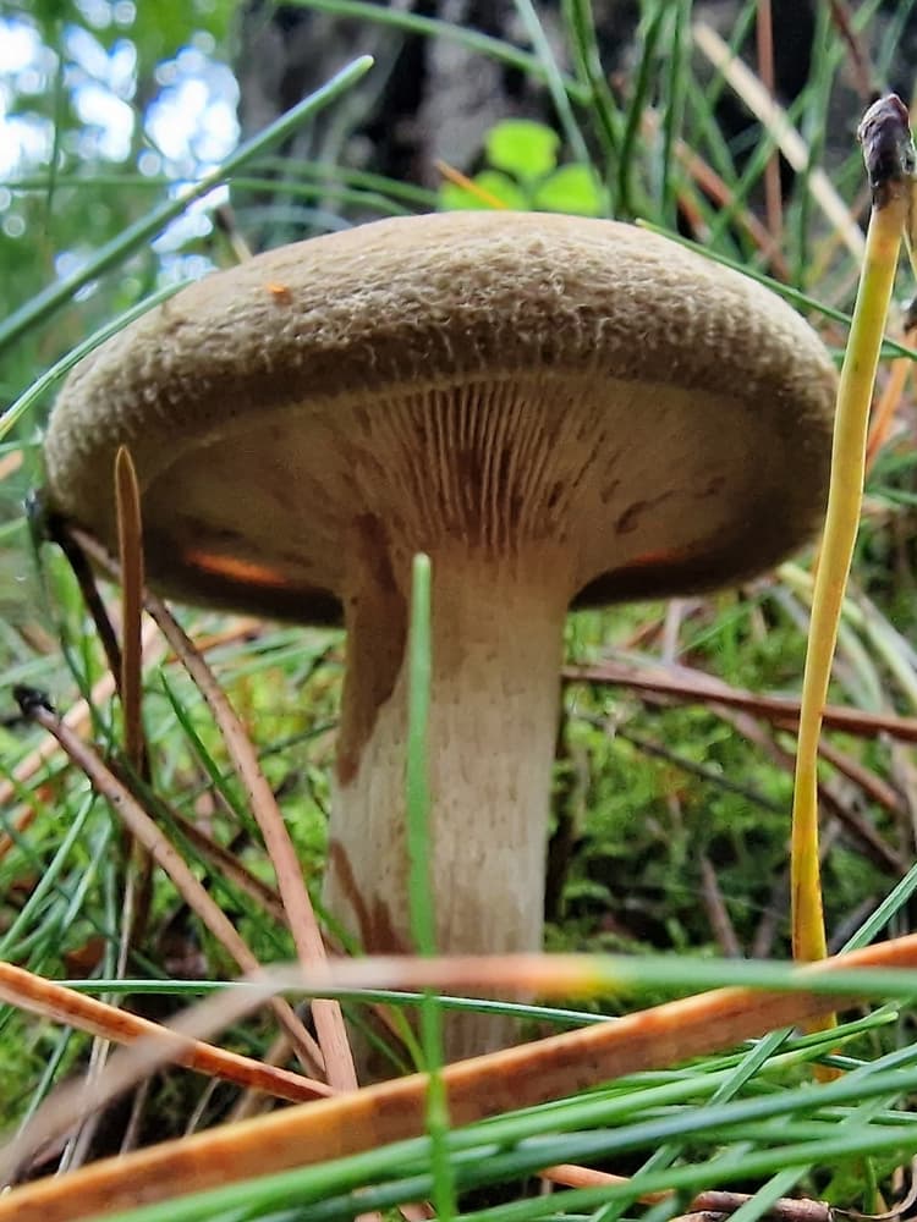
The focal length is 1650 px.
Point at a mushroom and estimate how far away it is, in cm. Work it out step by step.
Pixel: (461, 469)
Endpoints: (272, 616), (736, 274)
Span in the image = √((736 − 272)² + (616 − 274)²) = 576 px
Physical span ≈ 3.8 cm
Depth = focal length × physical span ÷ span in the image = 1650 × 3.8 ÷ 576 = 10.9 cm
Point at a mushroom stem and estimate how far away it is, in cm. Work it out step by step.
Pixel: (461, 764)
Endpoints: (446, 1053), (468, 555)
Span in the image = √((468 − 446)² + (1053 − 555)²) = 498 px
Physical span ≈ 3.4 cm
Depth = focal length × physical span ÷ span in the image = 1650 × 3.4 ÷ 498 = 11.3 cm
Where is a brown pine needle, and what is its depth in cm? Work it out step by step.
Pixel: (263, 819)
Endpoints: (77, 530), (356, 1083)
Span in the image = √((356 − 77)² + (1083 − 530)²) = 619 px
Physical span ≈ 3.8 cm
Depth = focal length × physical span ÷ span in the image = 1650 × 3.8 ÷ 619 = 10.1 cm
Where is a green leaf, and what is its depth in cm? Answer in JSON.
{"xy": [523, 148], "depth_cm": 16.2}
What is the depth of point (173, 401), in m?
0.097
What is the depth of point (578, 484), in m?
0.113
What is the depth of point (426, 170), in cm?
20.4
